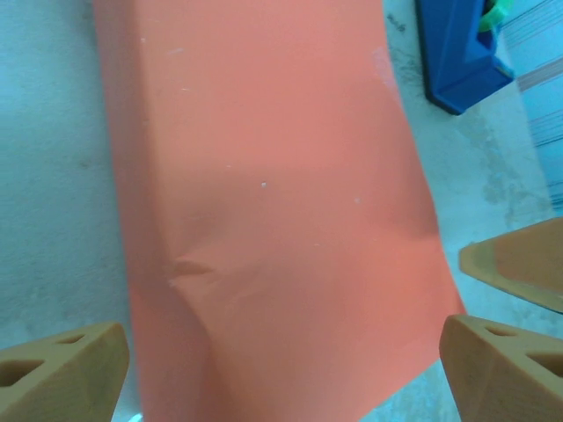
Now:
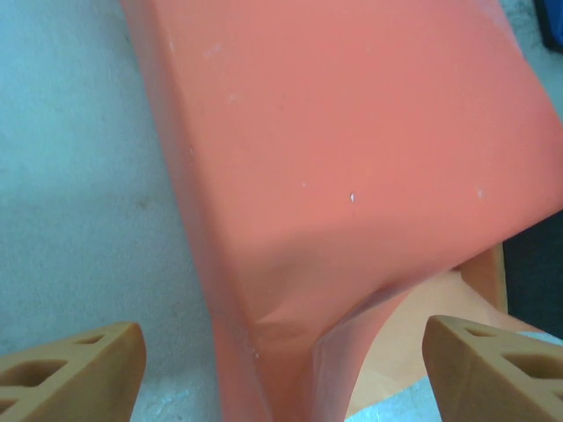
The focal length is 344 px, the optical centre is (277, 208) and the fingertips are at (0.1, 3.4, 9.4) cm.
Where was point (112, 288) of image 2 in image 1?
[46, 236]
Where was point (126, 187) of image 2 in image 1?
[69, 148]
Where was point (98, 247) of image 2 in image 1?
[36, 197]
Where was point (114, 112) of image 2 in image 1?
[65, 79]
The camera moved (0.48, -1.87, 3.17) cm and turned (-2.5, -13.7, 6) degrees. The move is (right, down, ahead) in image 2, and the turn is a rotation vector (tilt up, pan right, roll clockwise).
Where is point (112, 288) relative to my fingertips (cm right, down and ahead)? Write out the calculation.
In image 1: (46, 236)
Lens distortion: small
Without the rotation = (46, 236) rotated by (2.5, 13.7, -6) degrees = (154, 236)
Shift in y = 236 − 288 = -52 px
Pixels from centre = 236 − 208 = 28 px
Depth = (focal length × move down − pixels from centre × move ahead) ÷ shift = (344 × (-1.87) − 28 × 3.17) ÷ (-52) = (-643.28 − 88.76) ÷ (-52) = -732.04 ÷ (-52) = 14.1 cm
Right of the camera = (x − centre x) × depth ÷ focal length = (112 − 277) × 14.1 ÷ 344 = -6.8 cm
Down from the camera = (y − centre y) × depth ÷ focal length = (288 − 208) × 14.1 ÷ 344 = 3.3 cm
Offset = (right, down, depth) − fingertips = (-6.8, 3.3, 14.1) − (0.1, 3.4, 9.4) = (-6.9, -0.1, 4.7) cm
Between the fingers? no
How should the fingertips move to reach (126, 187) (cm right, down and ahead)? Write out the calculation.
In image 1: (69, 148)
Lens distortion: small
Without the rotation = (69, 148) rotated by (2.5, 13.7, -6) degrees = (163, 155)
Shift in x = 163 − 126 = 37 px
Pixels from centre = 163 − 277 = -114 px
Depth = (focal length × move right − pixels from centre × move ahead) ÷ shift = (344 × 0.48 − (-114) × 3.17) ÷ 37 = (165.12 − (-361.38)) ÷ 37 = 526.5 ÷ 37 = 14.2 cm
Right of the camera = (x − centre x) × depth ÷ focal length = (126 − 277) × 14.2 ÷ 344 = -6.2 cm
Down from the camera = (y − centre y) × depth ÷ focal length = (187 − 208) × 14.2 ÷ 344 = -0.9 cm
Offset = (right, down, depth) − fingertips = (-6.2, -0.9, 14.2) − (0.1, 3.4, 9.4) = (-6.3, -4.3, 4.8) cm
Between the fingers? no
